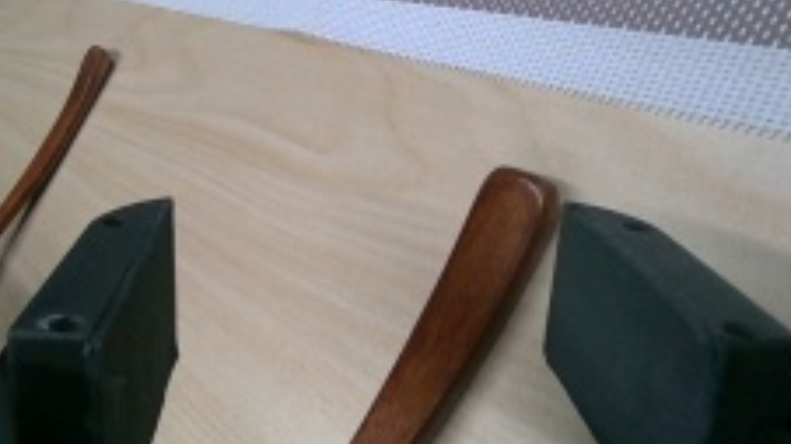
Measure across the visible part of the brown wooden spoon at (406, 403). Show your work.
Physical size ≈ 1.2 cm
Edges: (382, 390), (440, 422)
Size in pixels = √((440 - 382)² + (422 - 390)²) = 66 px
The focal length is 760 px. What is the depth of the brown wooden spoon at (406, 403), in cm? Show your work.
Depth = focal length × physical size / size in pixels = 760 × 1.2 / 66 = 13.8 cm
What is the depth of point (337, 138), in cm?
19.1
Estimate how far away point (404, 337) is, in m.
0.154
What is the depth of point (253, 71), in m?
0.228
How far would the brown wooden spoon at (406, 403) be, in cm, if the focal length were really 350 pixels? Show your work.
Depth = focal length × physical size / size in pixels = 350 × 1.2 / 66 = 6.4 cm
